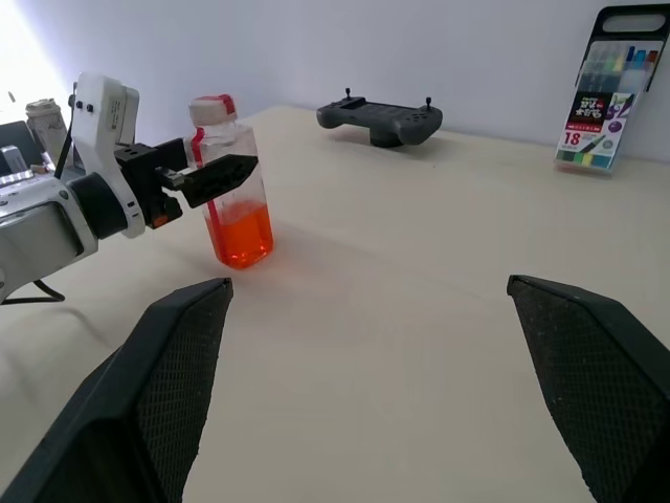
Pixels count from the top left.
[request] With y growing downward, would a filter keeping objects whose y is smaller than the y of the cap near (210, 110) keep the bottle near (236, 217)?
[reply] no
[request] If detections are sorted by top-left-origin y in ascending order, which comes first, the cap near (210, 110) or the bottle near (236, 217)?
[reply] the cap
